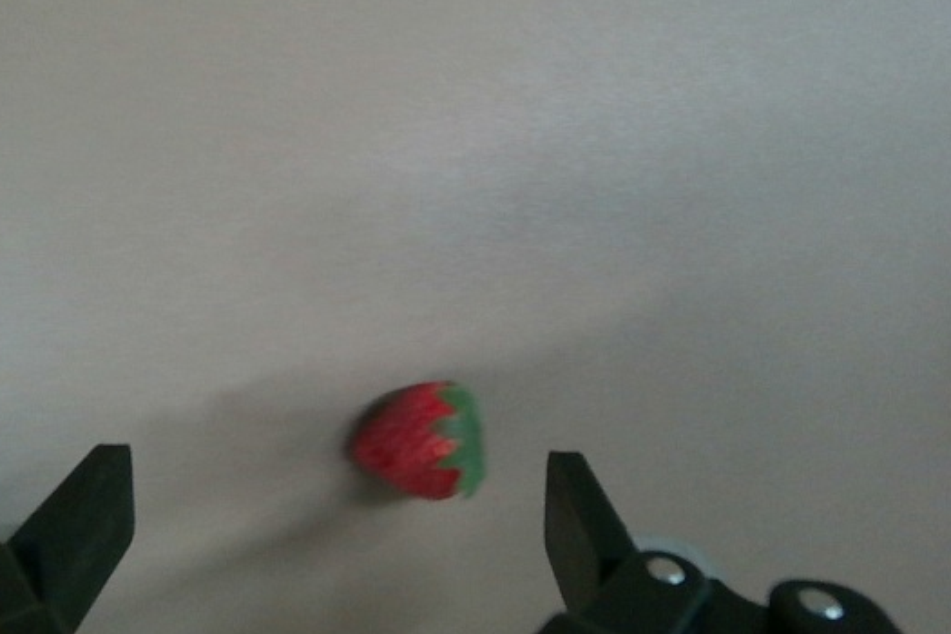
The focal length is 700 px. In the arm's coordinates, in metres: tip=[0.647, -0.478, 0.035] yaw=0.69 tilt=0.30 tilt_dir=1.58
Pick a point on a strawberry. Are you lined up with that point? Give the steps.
Strawberry: at (421, 442)
Spot straight below the gripper: (323, 461)
Offset right in the image: about 0.023 m
Offset up in the image: about 0.007 m
Image right, in the arm's axes = (cos(yaw), sin(yaw)) = (cos(0.69), sin(0.69)) = (0.771, 0.637)
Image up, in the arm's axes = (-sin(yaw), cos(yaw)) = (-0.637, 0.771)
Move = offset right * image right + offset up * image up = 0.023 * (0.771, 0.637) + 0.007 * (-0.637, 0.771) = (0.013, 0.020) m
Target = tip + move = (0.647, -0.478) + (0.013, 0.020) = (0.660, -0.458) m
Distance to move = sqrt(0.013^2 + 0.020^2) = 0.024 m
Lined up (within 0.02 m)? 0.024 >= 0.02, so no
